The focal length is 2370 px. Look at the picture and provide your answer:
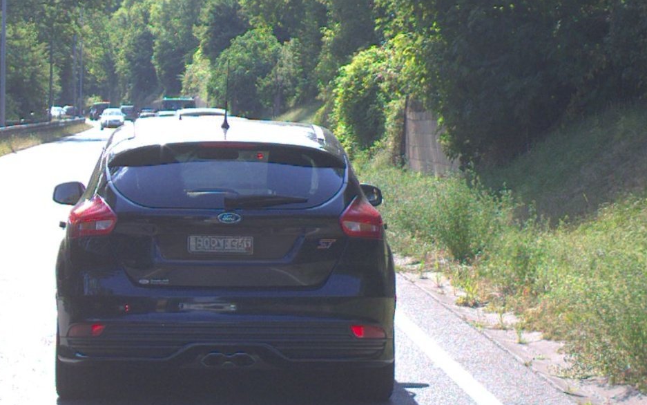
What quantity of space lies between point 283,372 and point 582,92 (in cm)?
2428

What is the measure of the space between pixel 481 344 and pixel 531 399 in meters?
2.87

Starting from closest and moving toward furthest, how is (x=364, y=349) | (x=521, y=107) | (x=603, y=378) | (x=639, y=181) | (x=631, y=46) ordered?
1. (x=364, y=349)
2. (x=603, y=378)
3. (x=639, y=181)
4. (x=631, y=46)
5. (x=521, y=107)

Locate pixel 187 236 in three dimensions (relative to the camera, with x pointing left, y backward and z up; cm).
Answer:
(67, -1158, -17)

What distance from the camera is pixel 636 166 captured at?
2769cm

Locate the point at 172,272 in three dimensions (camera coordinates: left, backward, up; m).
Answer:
(0.74, -11.57, -0.34)

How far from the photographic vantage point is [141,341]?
11580 millimetres

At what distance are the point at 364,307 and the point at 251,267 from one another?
23.5 inches

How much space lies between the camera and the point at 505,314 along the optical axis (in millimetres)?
18069

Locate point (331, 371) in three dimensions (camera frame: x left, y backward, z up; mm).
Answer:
(-38, -11576, -816)

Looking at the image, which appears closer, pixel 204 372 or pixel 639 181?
pixel 204 372

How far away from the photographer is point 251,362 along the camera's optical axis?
11803 mm

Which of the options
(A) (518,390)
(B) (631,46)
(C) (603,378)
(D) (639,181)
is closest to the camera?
(A) (518,390)

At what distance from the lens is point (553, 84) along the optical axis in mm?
33606

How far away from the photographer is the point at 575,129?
3360cm

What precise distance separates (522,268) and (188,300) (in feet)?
25.4

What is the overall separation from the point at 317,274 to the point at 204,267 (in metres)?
0.57

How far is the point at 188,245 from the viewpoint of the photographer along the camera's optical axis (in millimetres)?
11597

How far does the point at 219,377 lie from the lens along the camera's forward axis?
12038mm

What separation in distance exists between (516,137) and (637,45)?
3152mm

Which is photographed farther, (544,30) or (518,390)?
(544,30)

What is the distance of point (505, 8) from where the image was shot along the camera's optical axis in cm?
3412

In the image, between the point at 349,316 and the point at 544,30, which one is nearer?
the point at 349,316
